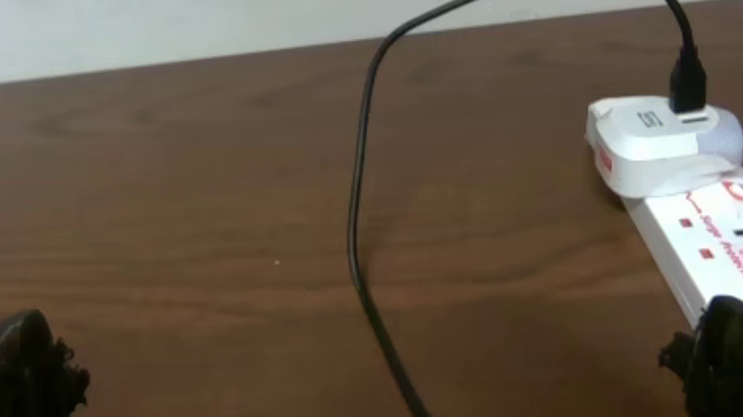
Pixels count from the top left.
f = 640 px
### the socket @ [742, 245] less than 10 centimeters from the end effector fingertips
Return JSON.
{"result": false}

